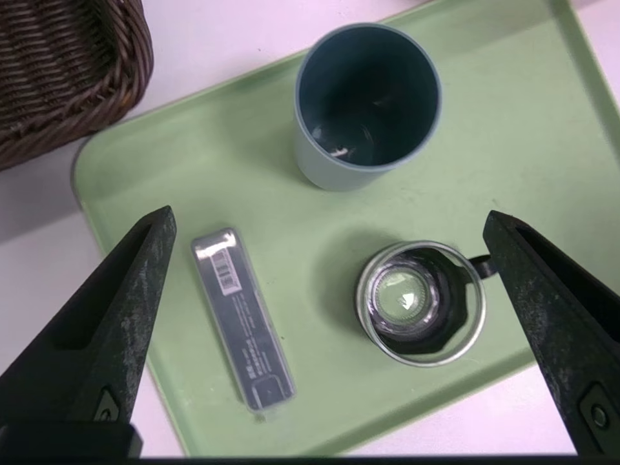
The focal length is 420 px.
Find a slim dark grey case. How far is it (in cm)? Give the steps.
Location: (242, 316)
Opposite edges: (210, 234), (273, 405)
Apparent size = sqrt((273 - 210)**2 + (405 - 234)**2) = 182 px
Actual size ~ 12.2 cm
Distance from the camera = focal length * actual size / apparent size = 420 * 12.2 / 182 = 28.2 cm
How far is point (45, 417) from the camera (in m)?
0.062
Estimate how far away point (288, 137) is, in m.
0.301
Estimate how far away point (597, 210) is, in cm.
30.9
